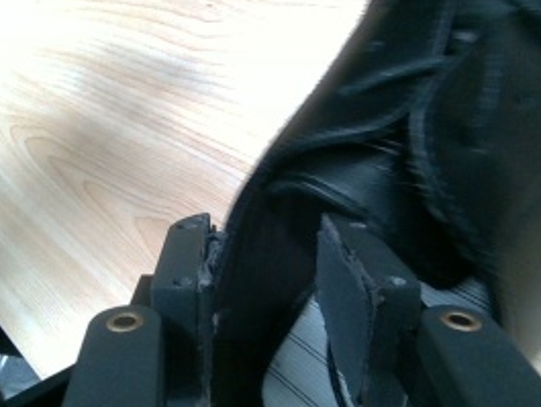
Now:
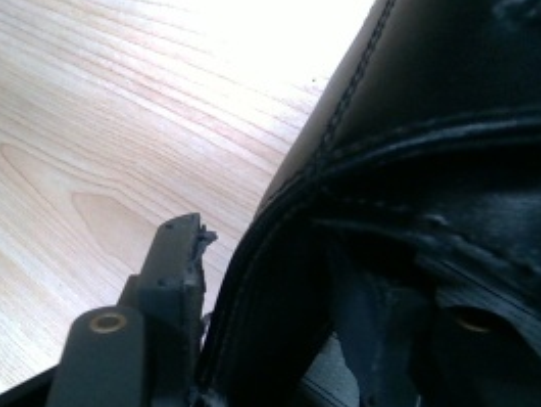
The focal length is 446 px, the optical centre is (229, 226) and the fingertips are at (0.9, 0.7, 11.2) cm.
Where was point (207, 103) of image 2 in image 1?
[238, 151]
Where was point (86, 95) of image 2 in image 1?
[152, 146]
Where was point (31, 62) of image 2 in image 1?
[113, 123]
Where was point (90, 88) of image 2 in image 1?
[155, 142]
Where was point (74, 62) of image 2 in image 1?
[144, 123]
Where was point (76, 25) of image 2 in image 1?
[148, 97]
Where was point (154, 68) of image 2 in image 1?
[202, 127]
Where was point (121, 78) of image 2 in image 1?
[178, 134]
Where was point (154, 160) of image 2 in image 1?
[197, 192]
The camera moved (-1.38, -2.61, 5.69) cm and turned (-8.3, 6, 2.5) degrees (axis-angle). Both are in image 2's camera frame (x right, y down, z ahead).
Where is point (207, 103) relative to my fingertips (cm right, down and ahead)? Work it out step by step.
In image 1: (238, 151)
Lens distortion: small
With the camera's turn undone = (238, 151) rotated by (8.3, -6, -2.5) degrees = (186, 83)
Parallax in x = 186 - 207 = -21 px
Pixels from centre = 186 - 229 = -43 px
Depth = (focal length × move right - pixels from centre × move ahead) / parallax = (446 × (-1.38) - (-43) × 5.69) / (-21) = (-615.48 - (-244.67)) / (-21) = -370.81 / (-21) = 17.7 cm
Right of the camera = (x - centre x) × depth / focal length = (207 - 229) × 17.7 / 446 = -0.9 cm
Down from the camera = (y - centre y) × depth / focal length = (103 - 226) × 17.7 / 446 = -4.9 cm
Offset = (right, down, depth) - fingertips = (-0.9, -4.9, 17.7) - (0.9, 0.7, 11.2) = (-1.8, -5.6, 6.5) cm
If I closed now, would that point be between the fingertips? no
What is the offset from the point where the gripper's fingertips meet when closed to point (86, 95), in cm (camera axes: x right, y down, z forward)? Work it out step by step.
In image 1: (152, 146)
Lens distortion: small
With the camera's turn undone = (152, 146) rotated by (8.3, -6, -2.5) degrees = (94, 79)
Parallax in y = 79 - 95 = -16 px
Pixels from centre = 79 - 226 = -147 px
Depth = (focal length × move down - pixels from centre × move ahead) / parallax = (446 × (-2.61) - (-147) × 5.69) / (-16) = (-1164.06 - (-836.43)) / (-16) = -327.63 / (-16) = 20.5 cm
Right of the camera = (x - centre x) × depth / focal length = (86 - 229) × 20.5 / 446 = -6.6 cm
Down from the camera = (y - centre y) × depth / focal length = (95 - 226) × 20.5 / 446 = -6.0 cm
Offset = (right, down, depth) - fingertips = (-6.6, -6.0, 20.5) - (0.9, 0.7, 11.2) = (-7.5, -6.7, 9.3) cm
If I closed now, would that point be between the fingertips? no
